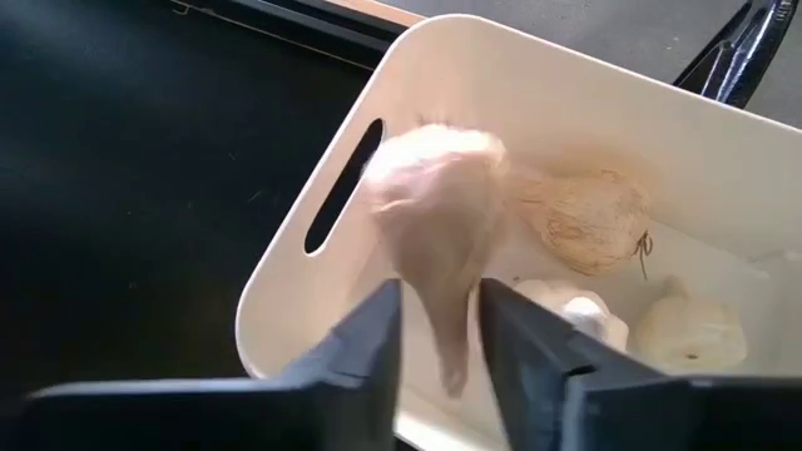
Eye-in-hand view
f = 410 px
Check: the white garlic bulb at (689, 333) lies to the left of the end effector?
nope

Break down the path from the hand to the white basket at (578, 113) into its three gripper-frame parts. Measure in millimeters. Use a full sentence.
To land the fingertips on the white basket at (578, 113), translate the gripper 51 mm to the right, 43 mm up and 57 mm forward.

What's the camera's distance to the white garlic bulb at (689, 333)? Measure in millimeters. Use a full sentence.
The distance between the lens and the white garlic bulb at (689, 333) is 161 mm.

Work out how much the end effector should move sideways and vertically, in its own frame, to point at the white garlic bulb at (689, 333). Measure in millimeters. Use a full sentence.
The in-plane displacement from the gripper axis to the white garlic bulb at (689, 333) amounts to 101 mm to the right and 40 mm down.

